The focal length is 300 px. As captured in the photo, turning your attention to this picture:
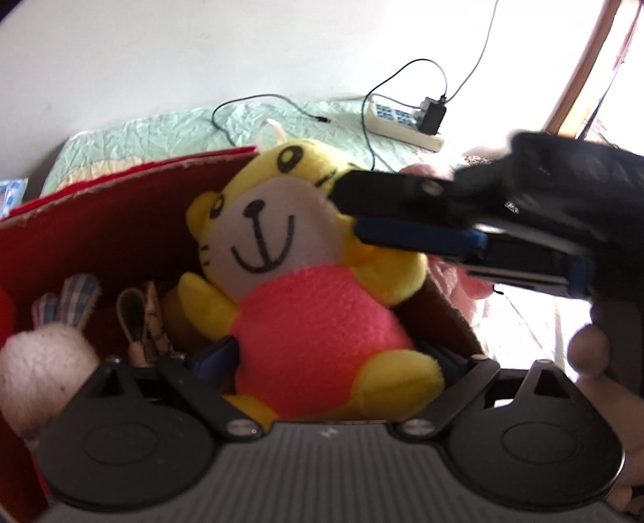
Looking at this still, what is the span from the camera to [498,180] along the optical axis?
0.232ft

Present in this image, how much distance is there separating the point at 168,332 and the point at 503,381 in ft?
0.617

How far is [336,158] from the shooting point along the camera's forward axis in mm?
141

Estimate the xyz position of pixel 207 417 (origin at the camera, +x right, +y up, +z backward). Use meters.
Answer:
(-0.031, -0.037, -0.063)

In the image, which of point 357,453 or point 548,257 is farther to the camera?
point 548,257

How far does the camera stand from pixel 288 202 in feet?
0.445

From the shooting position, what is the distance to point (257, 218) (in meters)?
0.139

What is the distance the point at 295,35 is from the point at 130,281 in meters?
0.510

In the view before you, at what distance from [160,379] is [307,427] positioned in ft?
0.182

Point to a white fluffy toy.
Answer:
[40,362]

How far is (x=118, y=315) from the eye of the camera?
0.166 metres

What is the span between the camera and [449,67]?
24.32 inches

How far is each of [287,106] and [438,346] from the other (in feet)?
1.799

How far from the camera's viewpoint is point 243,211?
0.471 ft

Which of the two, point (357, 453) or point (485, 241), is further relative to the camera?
point (485, 241)

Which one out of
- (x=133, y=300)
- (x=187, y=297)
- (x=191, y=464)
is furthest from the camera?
(x=133, y=300)

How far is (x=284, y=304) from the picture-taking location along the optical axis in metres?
0.127

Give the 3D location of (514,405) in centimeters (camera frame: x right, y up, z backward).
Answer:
(4.8, -3.6, -6.1)
